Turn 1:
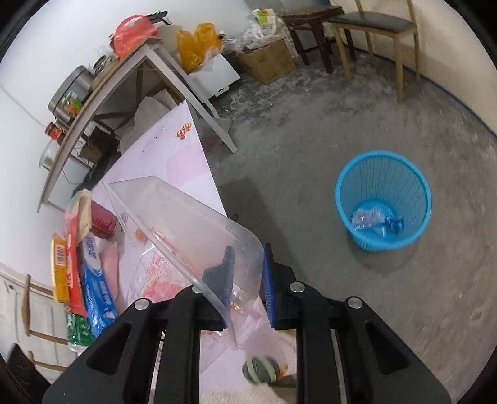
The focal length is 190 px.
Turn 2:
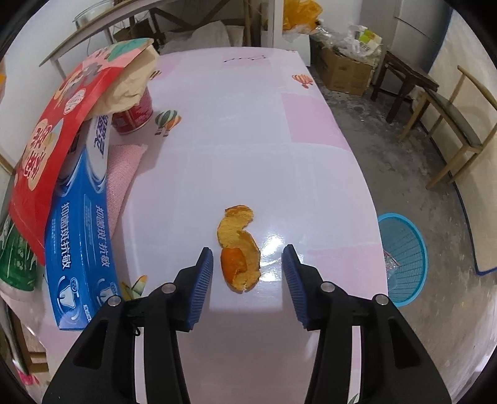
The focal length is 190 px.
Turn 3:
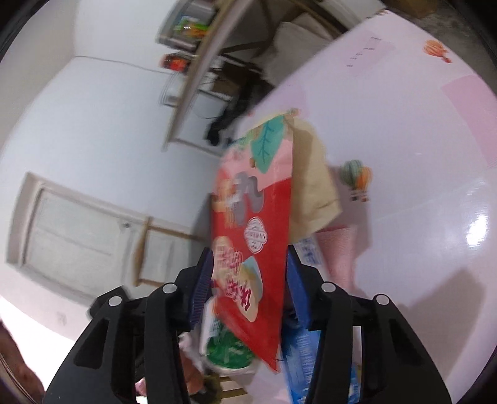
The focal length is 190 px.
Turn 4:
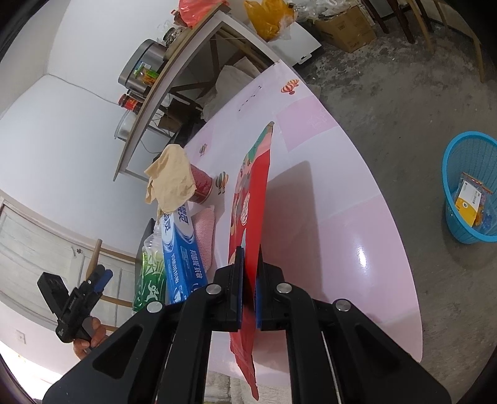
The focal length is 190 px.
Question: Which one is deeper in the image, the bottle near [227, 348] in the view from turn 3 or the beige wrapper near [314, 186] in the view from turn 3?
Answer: Probably the bottle.

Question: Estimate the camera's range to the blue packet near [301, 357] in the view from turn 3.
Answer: 9.4cm.

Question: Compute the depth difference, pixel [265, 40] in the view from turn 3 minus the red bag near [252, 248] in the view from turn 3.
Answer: Approximately 94.8cm.

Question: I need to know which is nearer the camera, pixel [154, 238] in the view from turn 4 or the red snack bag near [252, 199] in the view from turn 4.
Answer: The red snack bag near [252, 199] in the view from turn 4 is closer.

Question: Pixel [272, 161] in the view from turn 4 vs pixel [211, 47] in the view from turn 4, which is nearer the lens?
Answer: That would be pixel [272, 161] in the view from turn 4.

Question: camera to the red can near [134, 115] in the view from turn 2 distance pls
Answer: 18.2cm or so.

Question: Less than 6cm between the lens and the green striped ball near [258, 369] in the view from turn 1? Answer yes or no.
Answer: no

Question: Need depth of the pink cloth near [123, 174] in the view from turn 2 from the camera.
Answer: It's roughly 14.5cm from the lens.

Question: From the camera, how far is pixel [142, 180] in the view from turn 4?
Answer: Somewhere near 118.7cm.

